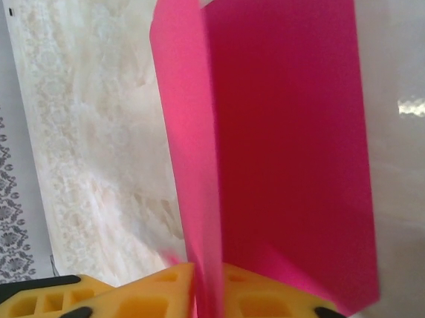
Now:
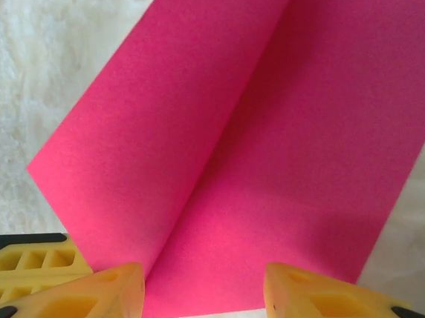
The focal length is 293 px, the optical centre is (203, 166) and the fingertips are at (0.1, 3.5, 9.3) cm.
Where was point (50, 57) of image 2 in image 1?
[103, 57]
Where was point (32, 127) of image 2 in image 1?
[83, 132]
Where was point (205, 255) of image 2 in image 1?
out of view
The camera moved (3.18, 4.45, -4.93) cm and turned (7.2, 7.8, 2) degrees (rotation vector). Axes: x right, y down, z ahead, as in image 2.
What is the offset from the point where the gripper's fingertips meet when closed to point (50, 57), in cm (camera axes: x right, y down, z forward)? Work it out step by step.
In image 1: (103, 57)
Lens distortion: small
Corrected for the turn = (103, 57) rotated by (-7.2, -7.8, -2) degrees = (58, 97)
Disparity in y = 97 - 57 = 40 px
Pixels from centre = 97 - 166 = -69 px
Depth = (focal length * move down - pixels from centre * move ahead) / disparity = (293 * 4.45 - (-69) * (-4.93)) / 40 = (1303.85 - 340.17) / 40 = 963.68 / 40 = 24.1 cm
Right of the camera ≈ -12.8 cm
Down from the camera ≈ -9.0 cm
From the fingertips = (right, down, depth) - fingertips = (-12.8, -9.0, 24.1) - (0.1, 3.5, 9.3) = (-12.9, -12.5, 14.8) cm
Would closing now pinch that exact spot? no
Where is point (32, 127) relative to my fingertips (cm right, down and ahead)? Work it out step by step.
In image 1: (83, 132)
Lens distortion: small
Corrected for the turn = (83, 132) rotated by (-7.2, -7.8, -2) degrees = (34, 173)
Disparity in y = 173 - 127 = 46 px
Pixels from centre = 173 - 166 = 7 px
Depth = (focal length * move down - pixels from centre * move ahead) / disparity = (293 * 4.45 - 7 * (-4.93)) / 46 = (1303.85 - (-34.51)) / 46 = 1338.36 / 46 = 29.1 cm
Right of the camera = (x - centre x) * depth / focal length = (32 - 203) * 29.1 / 293 = -17.0 cm
Down from the camera = (y - centre y) * depth / focal length = (127 - 166) * 29.1 / 293 = -3.9 cm
From the fingertips = (right, down, depth) - fingertips = (-17.0, -3.9, 29.1) - (0.1, 3.5, 9.3) = (-17.1, -7.4, 19.8) cm
Would closing now pinch that exact spot? no
